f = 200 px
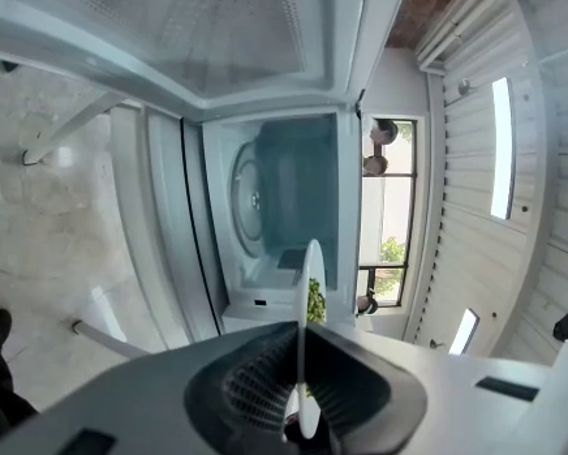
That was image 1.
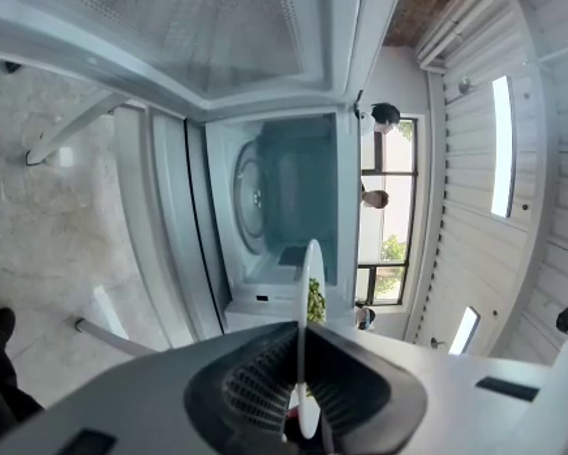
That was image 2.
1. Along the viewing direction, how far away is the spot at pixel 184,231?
Roughly 0.3 m.
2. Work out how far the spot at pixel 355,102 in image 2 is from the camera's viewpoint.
Roughly 0.2 m.
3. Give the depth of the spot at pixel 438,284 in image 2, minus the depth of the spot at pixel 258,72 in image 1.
2.3 m.
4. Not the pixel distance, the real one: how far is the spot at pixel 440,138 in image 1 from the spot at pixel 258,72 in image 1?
Roughly 3.2 m.
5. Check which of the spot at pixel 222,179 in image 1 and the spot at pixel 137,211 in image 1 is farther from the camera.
The spot at pixel 222,179 in image 1.
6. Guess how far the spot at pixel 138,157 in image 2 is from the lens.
Roughly 0.2 m.
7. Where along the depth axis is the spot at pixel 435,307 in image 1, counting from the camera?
Roughly 2.5 m.
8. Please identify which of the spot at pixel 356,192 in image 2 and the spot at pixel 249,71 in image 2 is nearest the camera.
The spot at pixel 249,71 in image 2.
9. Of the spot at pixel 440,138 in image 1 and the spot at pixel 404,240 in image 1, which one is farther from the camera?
The spot at pixel 404,240 in image 1.
